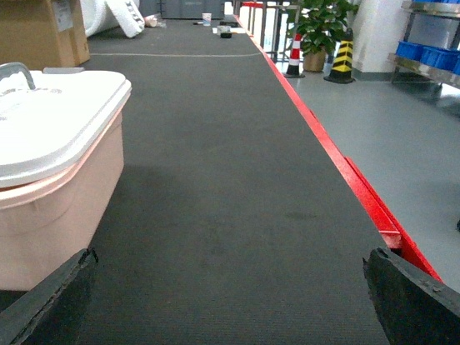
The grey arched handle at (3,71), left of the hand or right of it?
left
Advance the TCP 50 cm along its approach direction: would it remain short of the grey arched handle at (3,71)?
no
